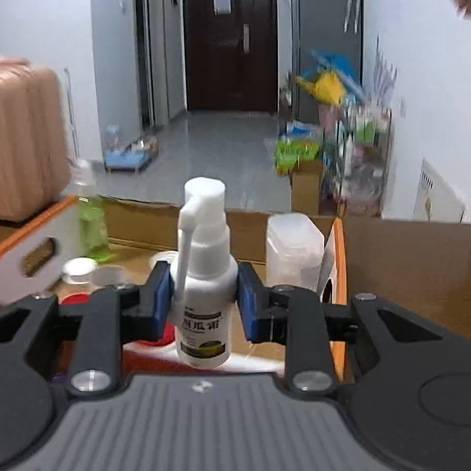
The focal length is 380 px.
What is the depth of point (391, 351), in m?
0.06
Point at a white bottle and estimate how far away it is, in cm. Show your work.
Location: (204, 270)
Opposite edges: (171, 272), (237, 272)
Size in the image = 237 - 171 = 66 px
Physical size ~ 2.2 cm
Distance = focal length * physical size / size in the image = 380 * 2.2 / 66 = 12.7 cm
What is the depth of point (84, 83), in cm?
270.2
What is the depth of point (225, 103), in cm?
476.5
